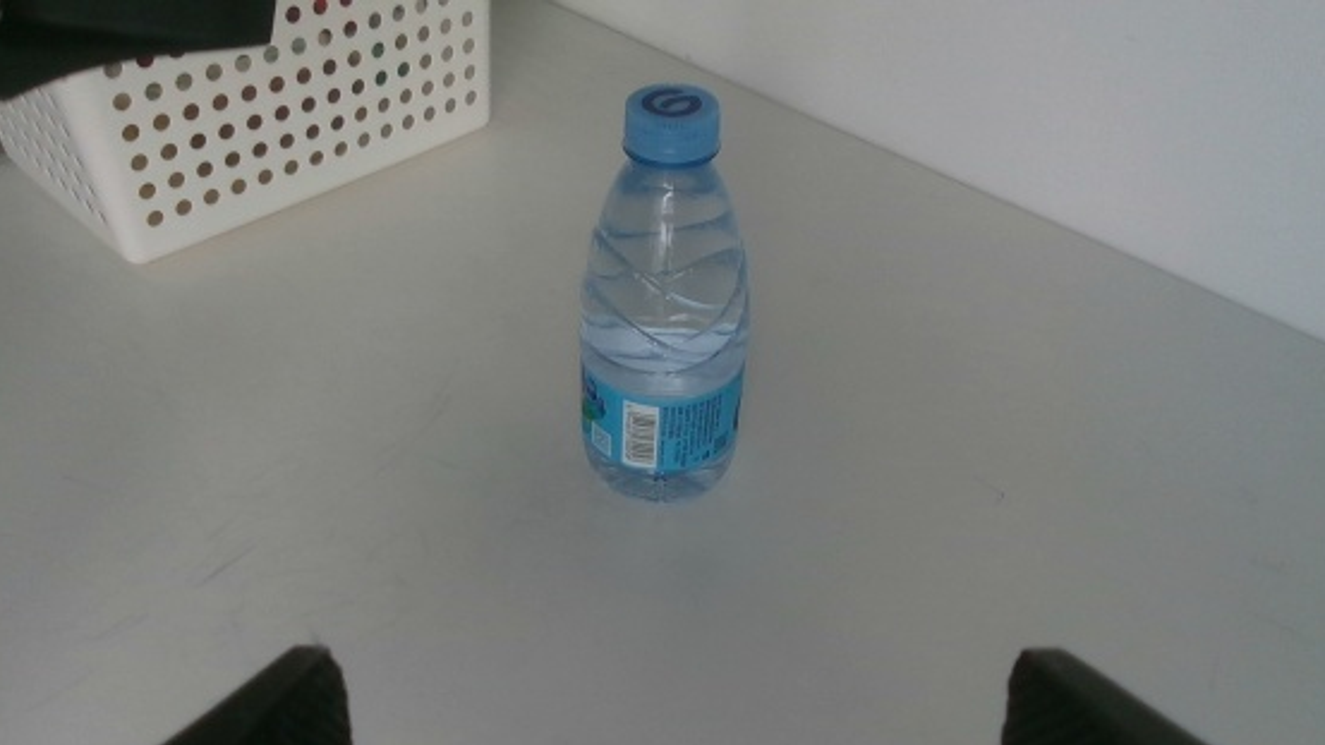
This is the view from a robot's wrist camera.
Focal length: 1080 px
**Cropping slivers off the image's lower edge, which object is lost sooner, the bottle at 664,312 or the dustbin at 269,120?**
The bottle.

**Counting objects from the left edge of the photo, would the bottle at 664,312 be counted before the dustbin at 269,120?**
No.

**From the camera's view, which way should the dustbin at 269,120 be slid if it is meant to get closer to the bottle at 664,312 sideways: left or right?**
Right.

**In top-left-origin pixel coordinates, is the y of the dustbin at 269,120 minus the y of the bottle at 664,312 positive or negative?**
Negative.

